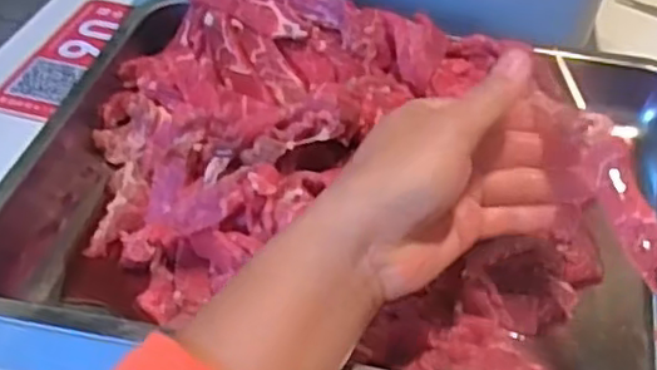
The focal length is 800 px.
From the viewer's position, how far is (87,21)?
0.637 m

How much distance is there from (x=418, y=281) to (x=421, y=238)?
21 mm

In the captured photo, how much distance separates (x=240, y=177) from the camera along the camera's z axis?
0.417m

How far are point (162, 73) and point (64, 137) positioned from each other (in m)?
0.072

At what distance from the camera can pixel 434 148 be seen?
329 millimetres

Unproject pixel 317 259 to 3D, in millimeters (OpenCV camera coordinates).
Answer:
(-4, 30, 323)

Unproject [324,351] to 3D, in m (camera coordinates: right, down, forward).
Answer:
(-0.002, 0.067, 0.321)

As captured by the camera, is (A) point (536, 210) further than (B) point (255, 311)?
Yes

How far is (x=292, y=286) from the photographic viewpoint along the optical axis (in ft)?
1.047

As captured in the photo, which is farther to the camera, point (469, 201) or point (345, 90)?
point (345, 90)

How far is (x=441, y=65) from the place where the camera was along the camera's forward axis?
515 millimetres

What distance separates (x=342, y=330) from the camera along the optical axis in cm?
32.6

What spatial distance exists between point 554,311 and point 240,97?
0.710ft

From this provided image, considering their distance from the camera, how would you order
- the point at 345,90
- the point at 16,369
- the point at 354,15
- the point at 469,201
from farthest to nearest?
1. the point at 354,15
2. the point at 345,90
3. the point at 16,369
4. the point at 469,201

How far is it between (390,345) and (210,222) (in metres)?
0.116

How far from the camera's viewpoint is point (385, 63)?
526 mm

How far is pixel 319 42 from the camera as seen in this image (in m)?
0.530

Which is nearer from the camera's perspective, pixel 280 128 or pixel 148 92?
pixel 280 128

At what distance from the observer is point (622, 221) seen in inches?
13.29

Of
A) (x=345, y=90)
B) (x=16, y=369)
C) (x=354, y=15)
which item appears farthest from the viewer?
(x=354, y=15)

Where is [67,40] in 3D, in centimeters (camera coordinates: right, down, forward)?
(-19.7, -10.9, 62.4)

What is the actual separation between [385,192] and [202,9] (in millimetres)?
278
